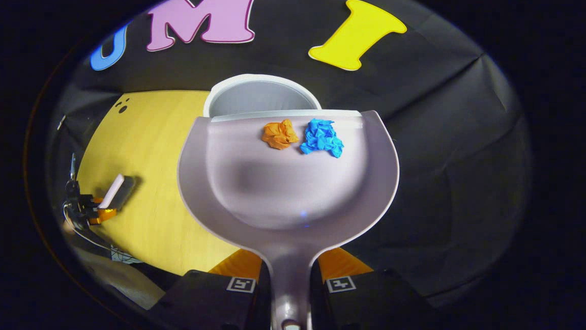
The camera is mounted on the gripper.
Prompt: Tell me which of the point at [375, 137] and the point at [261, 245] sits nearer to the lens. Tell me briefly.
Response: Going with the point at [261, 245].

Prompt: Range to the point at [190, 64]? Tell me briefly.
Response: 363 millimeters.

Prompt: Estimate how far the point at [376, 171] lies from the point at [190, 64] in the physical scene. Tell me briefly.
Response: 620 millimeters or so.

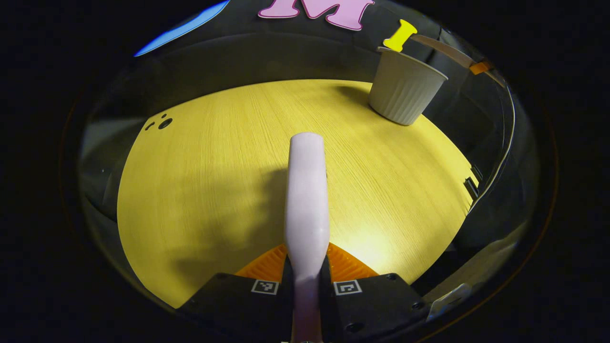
Prompt: Tell me which of the point at [190, 128] and the point at [246, 108] sits nearer to the lens. Tell me briefly.
Response: Going with the point at [190, 128].

Prompt: Range to the point at [209, 87]? Tell me briefly.
Response: 313 millimeters.

Prompt: Estimate how far the point at [411, 131] lies from the point at [190, 128] in the physical scene. Tell me briefly.
Response: 562 millimeters or so.

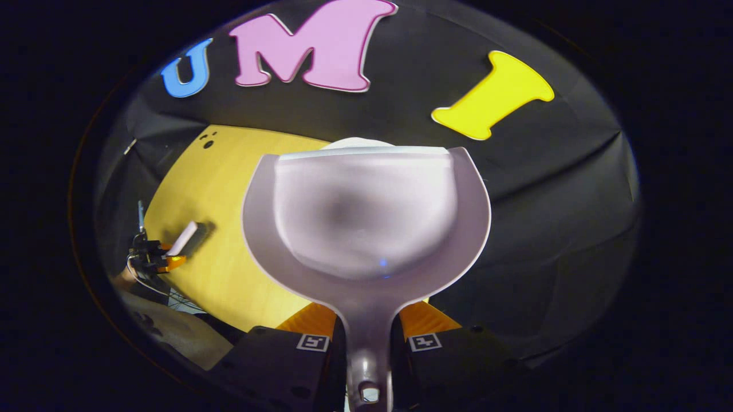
Prompt: Tell me which of the point at [346, 331] and the point at [492, 207] sits nearer to the lens. Tell me briefly.
Response: Going with the point at [346, 331].

Prompt: Range to the point at [264, 185]? Tell me briefly.
Response: 163 millimeters.

Prompt: Estimate how far the point at [306, 178] lies from the point at [346, 331] in the physical scene. Tell me briefly.
Response: 156 millimeters or so.

